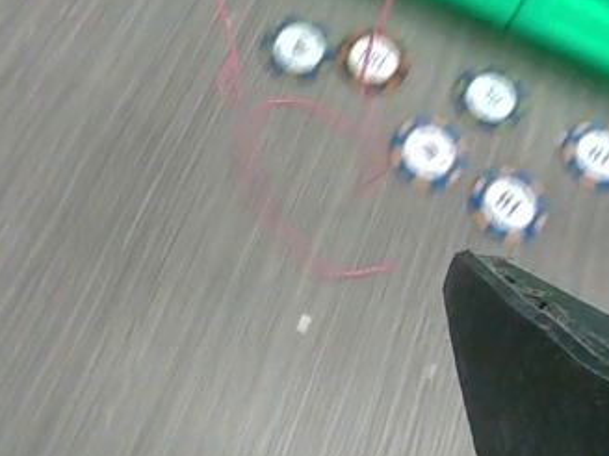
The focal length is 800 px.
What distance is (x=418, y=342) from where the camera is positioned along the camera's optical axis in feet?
1.266

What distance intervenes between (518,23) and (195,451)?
28.1 cm

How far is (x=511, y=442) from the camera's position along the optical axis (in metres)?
0.123

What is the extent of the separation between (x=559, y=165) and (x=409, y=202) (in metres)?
0.092

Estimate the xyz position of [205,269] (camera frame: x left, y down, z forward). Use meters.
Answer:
(0.047, 0.019, 0.376)

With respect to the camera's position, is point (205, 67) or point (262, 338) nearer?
point (262, 338)

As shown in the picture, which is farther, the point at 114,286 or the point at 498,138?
the point at 498,138

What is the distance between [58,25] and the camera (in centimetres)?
41.0

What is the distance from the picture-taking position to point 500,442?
128 mm

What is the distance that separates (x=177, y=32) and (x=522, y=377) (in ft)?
1.136

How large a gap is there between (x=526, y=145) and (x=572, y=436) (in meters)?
0.360

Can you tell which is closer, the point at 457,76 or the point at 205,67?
the point at 205,67

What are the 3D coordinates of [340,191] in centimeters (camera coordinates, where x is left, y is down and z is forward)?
(-1.7, -1.9, 40.8)

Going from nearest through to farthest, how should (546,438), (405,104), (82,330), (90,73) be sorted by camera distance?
(546,438)
(82,330)
(90,73)
(405,104)

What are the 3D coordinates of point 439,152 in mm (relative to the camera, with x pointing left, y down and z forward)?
(-70, -40, 428)

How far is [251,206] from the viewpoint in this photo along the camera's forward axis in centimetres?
39.4

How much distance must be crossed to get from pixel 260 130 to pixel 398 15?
117 millimetres

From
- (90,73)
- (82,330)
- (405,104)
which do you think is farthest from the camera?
(405,104)

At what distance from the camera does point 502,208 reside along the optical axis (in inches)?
16.62

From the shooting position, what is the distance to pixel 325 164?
1.354 feet

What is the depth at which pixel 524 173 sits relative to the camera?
437 mm

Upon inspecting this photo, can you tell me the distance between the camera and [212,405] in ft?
1.157

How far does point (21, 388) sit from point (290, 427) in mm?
117
